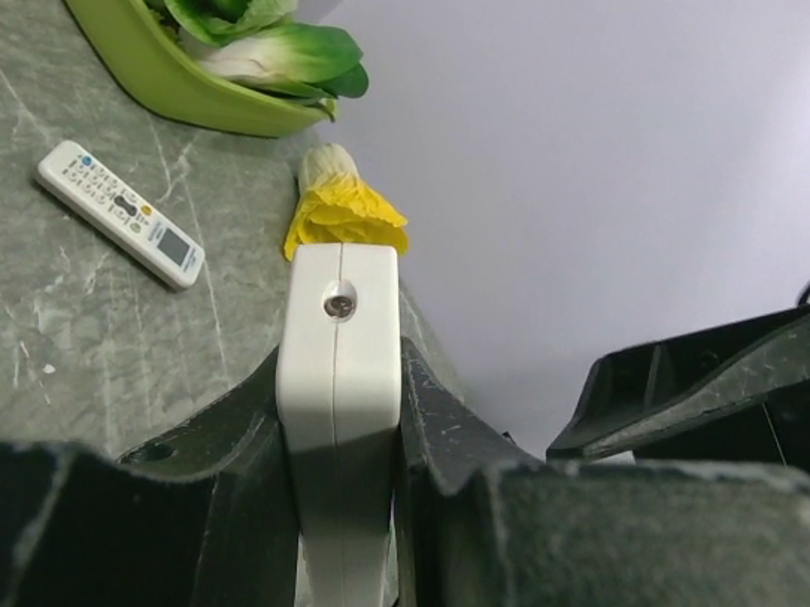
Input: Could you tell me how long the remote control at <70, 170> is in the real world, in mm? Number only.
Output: 128
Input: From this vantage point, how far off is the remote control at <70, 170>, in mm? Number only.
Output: 397
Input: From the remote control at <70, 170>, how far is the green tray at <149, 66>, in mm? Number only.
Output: 162
